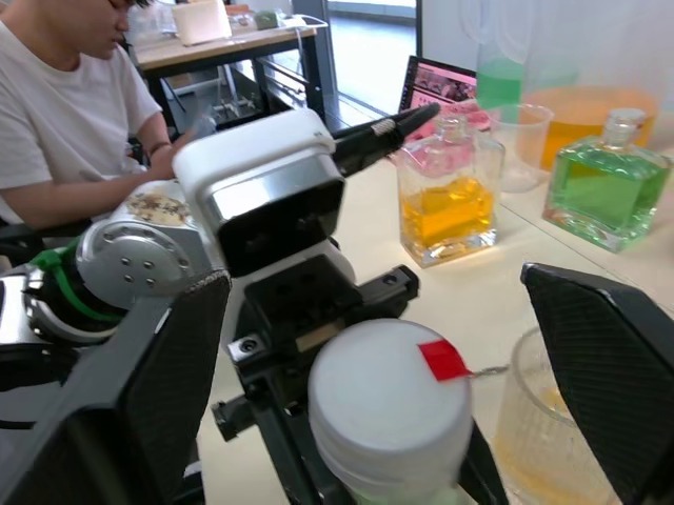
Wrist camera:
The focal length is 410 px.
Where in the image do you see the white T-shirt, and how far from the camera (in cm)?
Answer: (x=63, y=117), 84.1 centimeters
